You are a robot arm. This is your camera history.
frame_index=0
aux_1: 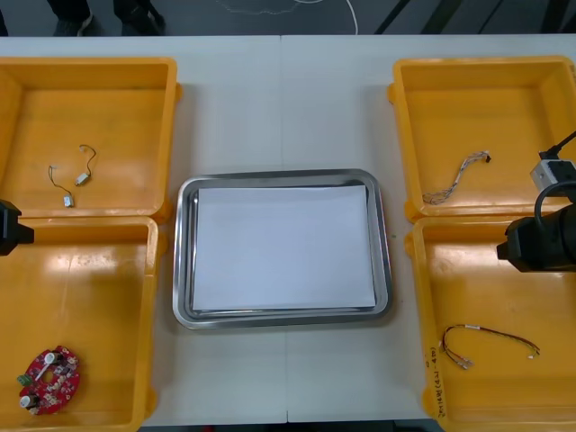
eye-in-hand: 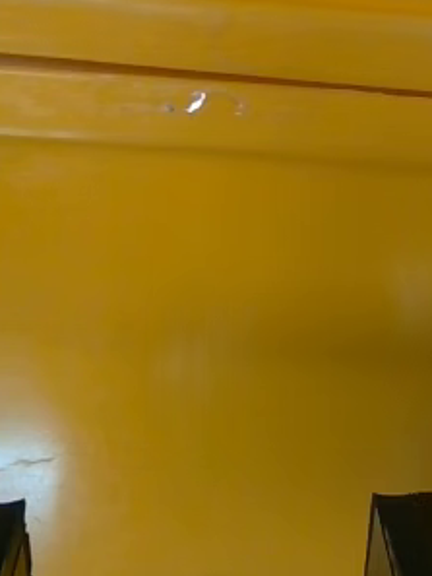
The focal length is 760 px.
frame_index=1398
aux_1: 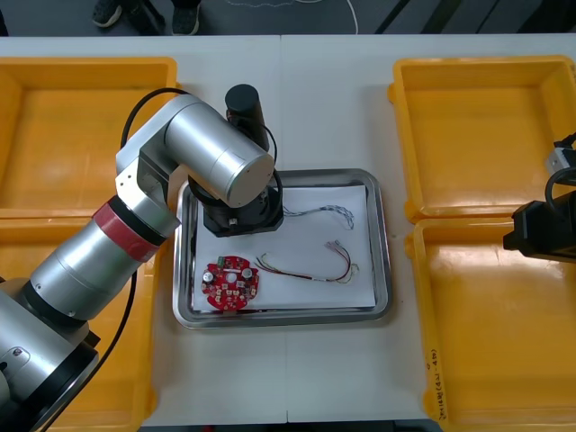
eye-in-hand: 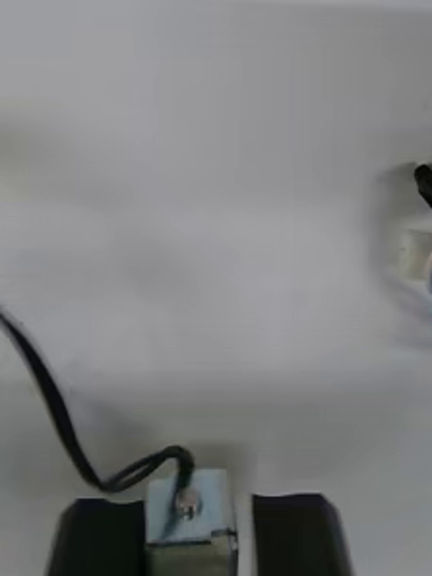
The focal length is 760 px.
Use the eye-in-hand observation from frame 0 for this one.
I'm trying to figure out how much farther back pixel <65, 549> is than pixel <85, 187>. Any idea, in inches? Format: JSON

{"estimate_in": 2.0}

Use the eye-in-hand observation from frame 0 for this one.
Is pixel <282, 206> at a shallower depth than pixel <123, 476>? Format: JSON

{"estimate": true}

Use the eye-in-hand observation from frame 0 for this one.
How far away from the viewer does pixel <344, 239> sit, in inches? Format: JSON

{"estimate_in": 9.3}

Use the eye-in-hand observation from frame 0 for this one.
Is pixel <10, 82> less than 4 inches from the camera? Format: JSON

{"estimate": false}

